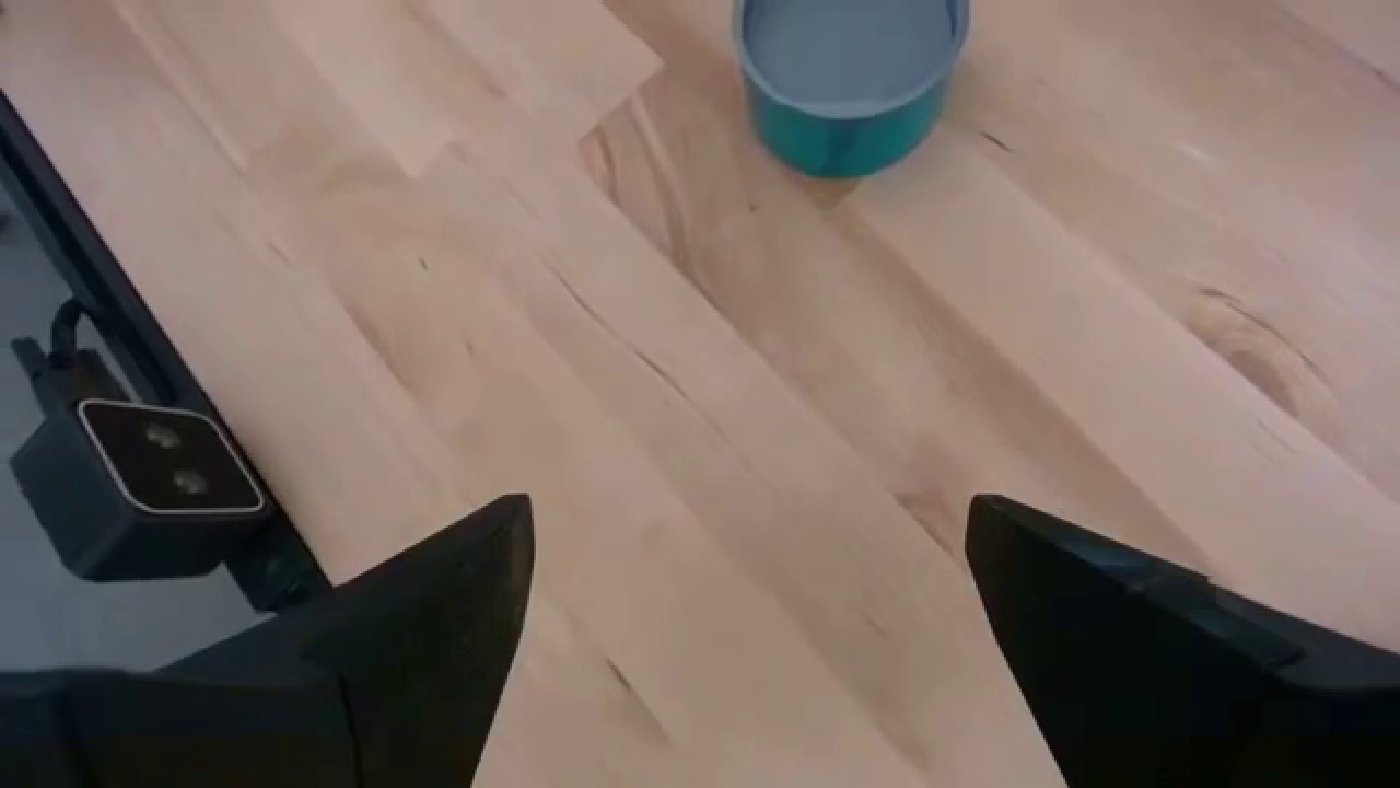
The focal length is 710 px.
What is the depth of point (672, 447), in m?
0.214
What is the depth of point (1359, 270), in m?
0.193
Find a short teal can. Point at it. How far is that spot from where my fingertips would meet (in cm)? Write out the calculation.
Where the fingertips would meet: at (764, 521), depth ~ 10.9 cm
Short teal can: at (847, 62), depth ~ 20.1 cm
Forward = object depth - fingertip depth = 20.1 - 10.9 = 9.2 cm
Right of the fingertips ~ 3.3 cm
Down from the fingertips ~ -11.4 cm
Total distance = sqrt(forward**2 + right**2 + down**2) = sqrt(9.2**2 + 3.3**2 + (-11.4)**2) = 15.0 cm
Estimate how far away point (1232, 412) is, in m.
0.191
